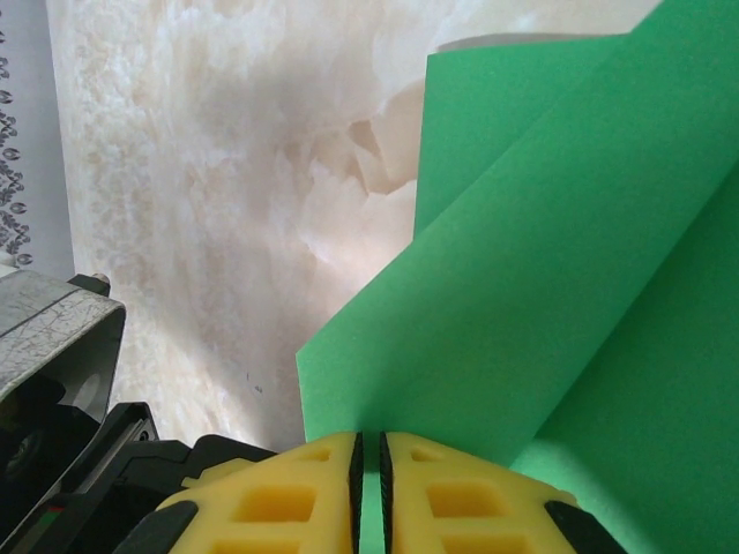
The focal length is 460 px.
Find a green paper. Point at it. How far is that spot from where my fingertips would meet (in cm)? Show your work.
Where the fingertips would meet: at (372, 453), depth ≈ 9.3 cm
Green paper: at (463, 345), depth ≈ 8.8 cm
Forward = object depth − fingertip depth = 8.8 − 9.3 = -0.5 cm
Right of the fingertips ≈ 1.8 cm
Down from the fingertips ≈ -2.3 cm
Total distance = √(forward² + right² + down²) = √((-0.5)² + 1.8² + (-2.3)²) = 3.0 cm
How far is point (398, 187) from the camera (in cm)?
12.1
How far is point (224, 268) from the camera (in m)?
0.21
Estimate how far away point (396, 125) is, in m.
0.12
